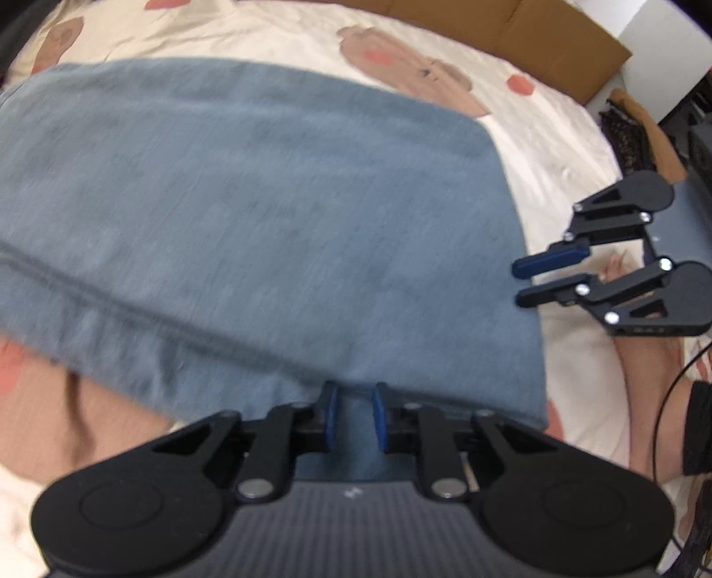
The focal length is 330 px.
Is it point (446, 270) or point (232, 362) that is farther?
point (446, 270)

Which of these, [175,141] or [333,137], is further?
[333,137]

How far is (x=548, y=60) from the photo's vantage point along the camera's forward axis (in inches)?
14.89

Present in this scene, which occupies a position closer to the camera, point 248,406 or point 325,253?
point 248,406

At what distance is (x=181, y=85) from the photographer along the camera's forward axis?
0.198 metres

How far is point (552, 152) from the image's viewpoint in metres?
0.328

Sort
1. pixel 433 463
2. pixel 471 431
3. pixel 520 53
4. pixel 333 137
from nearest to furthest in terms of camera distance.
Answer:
pixel 433 463
pixel 471 431
pixel 333 137
pixel 520 53

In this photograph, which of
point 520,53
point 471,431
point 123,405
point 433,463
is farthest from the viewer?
point 520,53

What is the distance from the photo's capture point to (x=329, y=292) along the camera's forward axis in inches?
6.85

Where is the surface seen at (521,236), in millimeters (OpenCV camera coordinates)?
(134, -58, 230)

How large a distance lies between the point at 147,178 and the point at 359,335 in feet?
0.546

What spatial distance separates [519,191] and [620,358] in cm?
19.7

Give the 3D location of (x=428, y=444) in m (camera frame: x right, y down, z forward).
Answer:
(0.019, 0.034, 0.077)

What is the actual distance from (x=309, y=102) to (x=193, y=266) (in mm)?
169

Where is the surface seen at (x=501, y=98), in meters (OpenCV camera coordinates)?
(0.210, -0.299, 0.357)

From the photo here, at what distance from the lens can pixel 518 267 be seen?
0.672ft

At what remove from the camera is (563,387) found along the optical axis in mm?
211

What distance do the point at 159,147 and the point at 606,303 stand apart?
30.0 centimetres

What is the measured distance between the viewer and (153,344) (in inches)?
5.52

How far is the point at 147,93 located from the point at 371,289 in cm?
24.8

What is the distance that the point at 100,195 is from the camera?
152 mm

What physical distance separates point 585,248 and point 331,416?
181 millimetres

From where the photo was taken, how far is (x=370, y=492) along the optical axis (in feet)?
0.193
